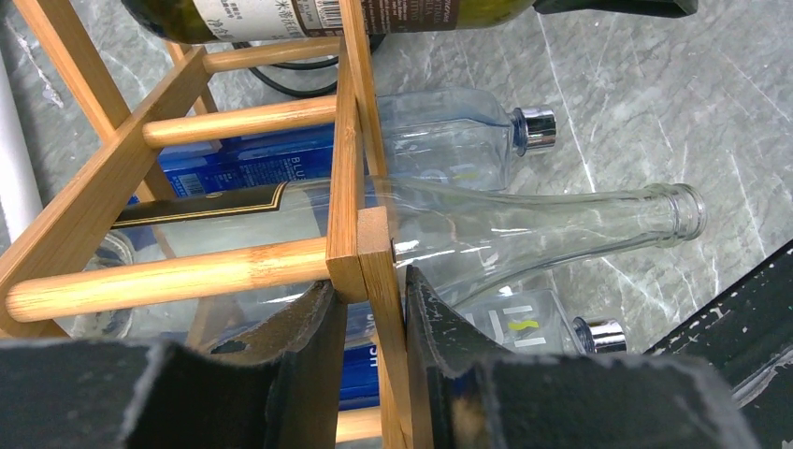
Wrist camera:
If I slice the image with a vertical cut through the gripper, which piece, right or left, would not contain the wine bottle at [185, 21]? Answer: right
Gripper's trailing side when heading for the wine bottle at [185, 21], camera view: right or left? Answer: right
